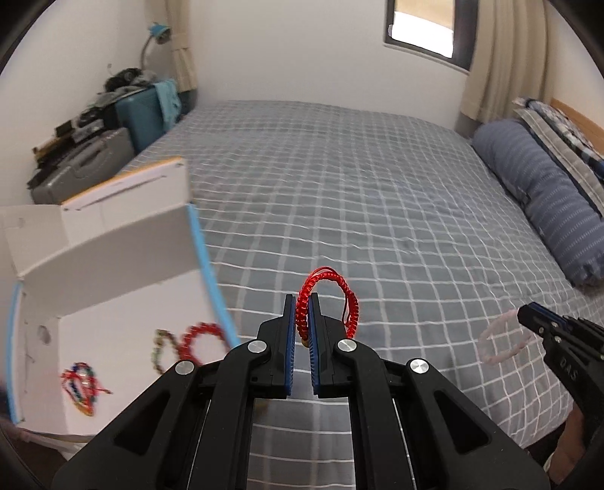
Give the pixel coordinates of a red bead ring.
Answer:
(200, 339)

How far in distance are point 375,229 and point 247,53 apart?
110.5 centimetres

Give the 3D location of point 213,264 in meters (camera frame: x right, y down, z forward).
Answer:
(-0.136, 0.027, 0.345)

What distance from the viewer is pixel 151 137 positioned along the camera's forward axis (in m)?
0.78

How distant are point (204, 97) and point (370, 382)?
4.662 feet

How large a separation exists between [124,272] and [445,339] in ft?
1.56

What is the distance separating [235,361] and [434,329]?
31.0 cm

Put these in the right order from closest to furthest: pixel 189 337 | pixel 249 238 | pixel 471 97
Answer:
pixel 189 337
pixel 249 238
pixel 471 97

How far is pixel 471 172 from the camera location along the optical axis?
2.405 feet

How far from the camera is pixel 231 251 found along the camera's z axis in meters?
0.37

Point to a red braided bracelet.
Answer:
(328, 298)

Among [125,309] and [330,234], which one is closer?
[125,309]

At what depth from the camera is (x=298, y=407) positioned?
0.692ft

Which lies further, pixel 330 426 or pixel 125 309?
pixel 125 309

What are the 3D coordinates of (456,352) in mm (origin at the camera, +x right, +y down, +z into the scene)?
(222, 150, 250)

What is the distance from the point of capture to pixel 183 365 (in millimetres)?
66

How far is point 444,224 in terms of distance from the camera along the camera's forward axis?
0.47 m

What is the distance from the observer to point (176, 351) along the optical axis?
244 millimetres

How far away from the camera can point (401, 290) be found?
12.85 inches
